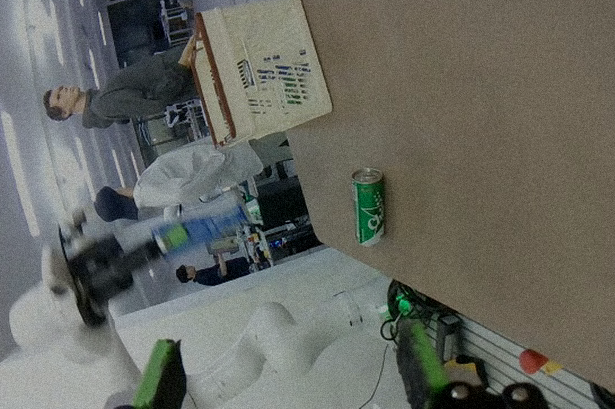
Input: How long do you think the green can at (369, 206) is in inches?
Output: about 5.3in
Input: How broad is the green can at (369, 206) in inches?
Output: about 2.0in
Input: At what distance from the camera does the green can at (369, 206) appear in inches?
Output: about 26.3in
